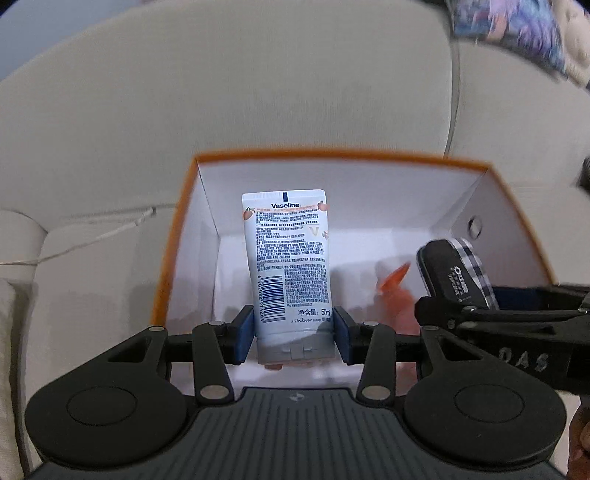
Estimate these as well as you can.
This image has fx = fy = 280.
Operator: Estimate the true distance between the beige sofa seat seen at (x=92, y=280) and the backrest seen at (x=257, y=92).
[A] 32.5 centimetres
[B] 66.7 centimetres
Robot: A
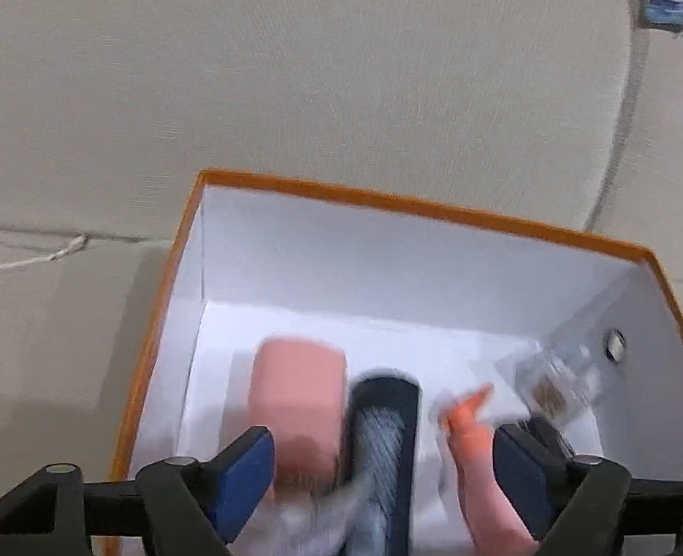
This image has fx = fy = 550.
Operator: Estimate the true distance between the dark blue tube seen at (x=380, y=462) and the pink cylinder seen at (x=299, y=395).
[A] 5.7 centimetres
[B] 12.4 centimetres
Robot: A
